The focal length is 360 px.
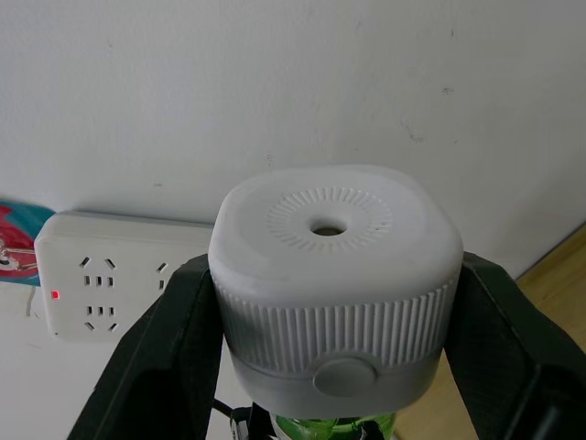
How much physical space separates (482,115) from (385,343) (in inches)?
7.41

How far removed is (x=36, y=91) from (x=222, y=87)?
0.287 feet

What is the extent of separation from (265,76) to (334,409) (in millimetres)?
155

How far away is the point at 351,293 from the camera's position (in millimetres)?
67

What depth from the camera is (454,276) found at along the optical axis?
73mm

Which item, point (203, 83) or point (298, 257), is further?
point (203, 83)

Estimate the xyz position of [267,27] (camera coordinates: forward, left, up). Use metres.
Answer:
(0.170, 0.013, 0.091)

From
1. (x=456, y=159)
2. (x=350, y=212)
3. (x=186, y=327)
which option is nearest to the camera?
(x=186, y=327)

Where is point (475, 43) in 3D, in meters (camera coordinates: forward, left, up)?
(0.186, -0.095, 0.092)

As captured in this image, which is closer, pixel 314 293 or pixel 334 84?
pixel 314 293

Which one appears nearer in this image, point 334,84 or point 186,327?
point 186,327

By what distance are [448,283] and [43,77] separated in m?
0.192

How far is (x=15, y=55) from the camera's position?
0.157m

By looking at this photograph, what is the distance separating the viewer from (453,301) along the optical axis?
0.079m

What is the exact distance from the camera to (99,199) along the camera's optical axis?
0.208m

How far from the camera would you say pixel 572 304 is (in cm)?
27.6

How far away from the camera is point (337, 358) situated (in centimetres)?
7.4

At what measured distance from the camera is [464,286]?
0.261 ft

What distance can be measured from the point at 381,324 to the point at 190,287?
40mm

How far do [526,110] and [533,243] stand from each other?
0.411 ft

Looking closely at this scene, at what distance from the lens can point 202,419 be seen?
72 mm

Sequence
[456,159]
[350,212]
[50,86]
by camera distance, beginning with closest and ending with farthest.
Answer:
[350,212], [50,86], [456,159]

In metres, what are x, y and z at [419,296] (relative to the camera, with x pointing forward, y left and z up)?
(0.069, -0.024, -0.015)
